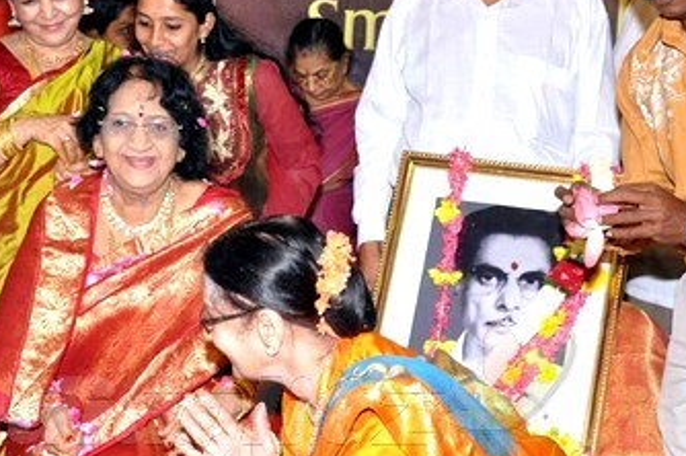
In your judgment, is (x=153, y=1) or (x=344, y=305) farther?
(x=153, y=1)

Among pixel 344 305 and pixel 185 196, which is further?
pixel 185 196

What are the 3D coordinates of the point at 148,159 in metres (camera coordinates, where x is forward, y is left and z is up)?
(3.43, 0.44, 0.16)

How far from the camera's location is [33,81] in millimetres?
3839

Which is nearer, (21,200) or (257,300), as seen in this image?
(257,300)

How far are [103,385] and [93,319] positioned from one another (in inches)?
6.0

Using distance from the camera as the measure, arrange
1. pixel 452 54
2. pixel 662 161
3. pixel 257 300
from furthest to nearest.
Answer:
pixel 452 54 → pixel 662 161 → pixel 257 300

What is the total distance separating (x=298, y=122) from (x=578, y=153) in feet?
2.38

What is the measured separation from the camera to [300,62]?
4432 millimetres

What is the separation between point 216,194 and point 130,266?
262mm

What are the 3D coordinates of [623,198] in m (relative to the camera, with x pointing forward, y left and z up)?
(2.98, -0.55, 0.06)

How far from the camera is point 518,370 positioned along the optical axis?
3584mm

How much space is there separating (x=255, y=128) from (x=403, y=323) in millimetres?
693

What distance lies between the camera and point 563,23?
3846mm

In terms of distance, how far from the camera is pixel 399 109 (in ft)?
12.9

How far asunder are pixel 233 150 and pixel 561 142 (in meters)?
0.84

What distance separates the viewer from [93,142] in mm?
3535

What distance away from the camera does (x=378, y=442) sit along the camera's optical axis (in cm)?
241

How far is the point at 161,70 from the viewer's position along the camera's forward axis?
3514 millimetres

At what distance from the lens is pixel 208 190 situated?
3.54 m

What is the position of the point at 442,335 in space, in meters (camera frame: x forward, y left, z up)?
(3.61, -0.24, -0.26)

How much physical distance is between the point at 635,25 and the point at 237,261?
1.88 m

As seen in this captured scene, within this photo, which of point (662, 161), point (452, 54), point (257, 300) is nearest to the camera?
point (257, 300)
